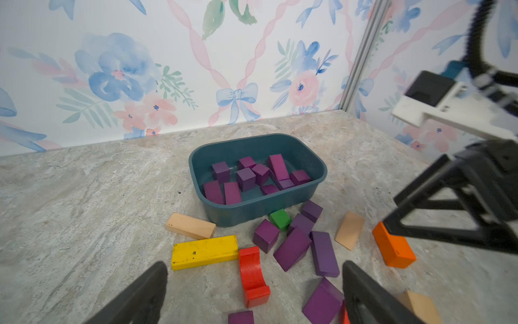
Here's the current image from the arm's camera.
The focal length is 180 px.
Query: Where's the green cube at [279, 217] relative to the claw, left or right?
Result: Right.
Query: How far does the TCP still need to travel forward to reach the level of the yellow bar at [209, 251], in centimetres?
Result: 11.3 centimetres.
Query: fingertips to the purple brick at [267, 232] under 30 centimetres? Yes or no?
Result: Yes.
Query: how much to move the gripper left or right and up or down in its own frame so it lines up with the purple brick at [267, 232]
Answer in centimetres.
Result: Right by 1.7 centimetres and down by 11.8 centimetres.
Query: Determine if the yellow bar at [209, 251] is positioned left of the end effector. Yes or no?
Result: Yes.
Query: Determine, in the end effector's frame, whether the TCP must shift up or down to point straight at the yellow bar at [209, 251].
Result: Down.
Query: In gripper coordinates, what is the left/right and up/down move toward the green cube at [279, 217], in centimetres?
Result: Right by 4.1 centimetres and down by 12.7 centimetres.
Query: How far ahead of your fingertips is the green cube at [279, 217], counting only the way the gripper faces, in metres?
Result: 0.175 metres.
